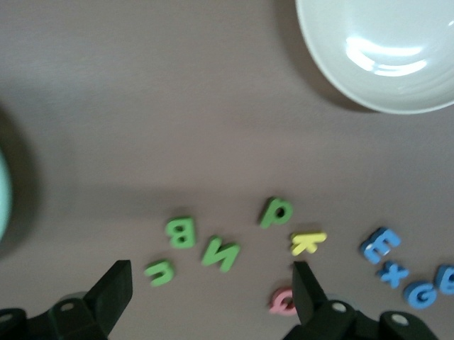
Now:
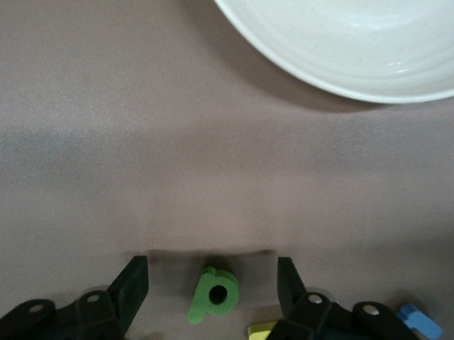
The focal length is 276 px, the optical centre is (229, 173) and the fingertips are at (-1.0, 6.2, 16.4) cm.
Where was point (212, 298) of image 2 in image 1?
[276, 215]
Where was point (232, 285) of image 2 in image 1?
[288, 207]
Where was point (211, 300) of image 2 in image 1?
[276, 216]
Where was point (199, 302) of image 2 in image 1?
[269, 216]
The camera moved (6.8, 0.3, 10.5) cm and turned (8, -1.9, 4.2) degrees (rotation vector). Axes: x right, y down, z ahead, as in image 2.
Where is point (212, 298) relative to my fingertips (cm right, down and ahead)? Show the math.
In image 1: (276, 215)
Lens distortion: small
With the camera's turn undone = (276, 215) rotated by (-8, 1.9, -4.2) degrees = (292, 252)
Parallax in x = 292 - 212 = 80 px
Pixels from centre = 292 - 229 = 63 px
Depth = (focal length × move right - pixels from centre × move ahead) / parallax = (276 × 6.8 - 63 × 10.5) / 80 = (1876.8 - 661.5) / 80 = 1215.3 / 80 = 15.2 cm
Right of the camera = (x - centre x) × depth / focal length = (212 - 229) × 15.2 / 276 = -0.9 cm
Down from the camera = (y - centre y) × depth / focal length = (298 - 173) × 15.2 / 276 = 6.9 cm
From the fingertips = (right, down, depth) - fingertips = (-0.9, 6.9, 15.2) - (-1.0, 6.2, 16.4) = (0.1, 0.7, -1.2) cm
Would closing now pinch that exact spot? yes
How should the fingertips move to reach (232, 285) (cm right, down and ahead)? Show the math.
In image 1: (288, 207)
Lens distortion: small
With the camera's turn undone = (288, 207) rotated by (-8, 1.9, -4.2) degrees = (303, 243)
Parallax in x = 303 - 232 = 71 px
Pixels from centre = 303 - 229 = 74 px
Depth = (focal length × move right - pixels from centre × move ahead) / parallax = (276 × 6.8 - 74 × 10.5) / 71 = (1876.8 - 777) / 71 = 1099.8 / 71 = 15.5 cm
Right of the camera = (x - centre x) × depth / focal length = (232 - 229) × 15.5 / 276 = 0.2 cm
Down from the camera = (y - centre y) × depth / focal length = (285 - 173) × 15.5 / 276 = 6.3 cm
From the fingertips = (right, down, depth) - fingertips = (0.2, 6.3, 15.5) - (-1.0, 6.2, 16.4) = (1.2, 0.1, -0.9) cm
Would closing now pinch that exact spot? yes
